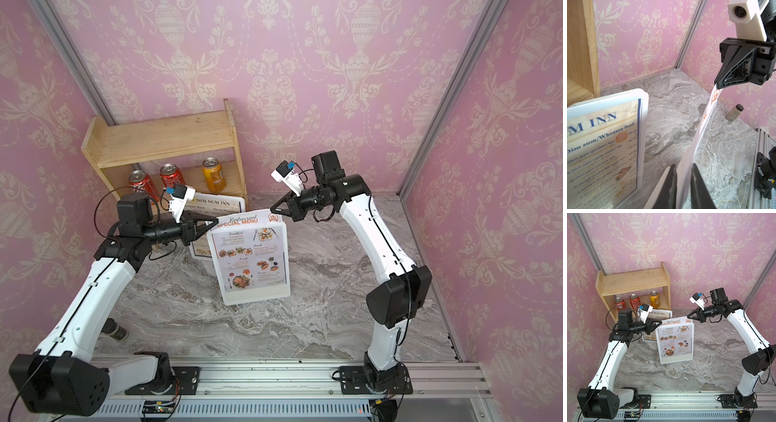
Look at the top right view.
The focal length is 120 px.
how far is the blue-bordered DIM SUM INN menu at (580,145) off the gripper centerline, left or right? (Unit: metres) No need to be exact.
0.13 metres to the left
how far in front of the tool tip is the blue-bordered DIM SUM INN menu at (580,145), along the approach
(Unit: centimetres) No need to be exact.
approx. 4 centimetres
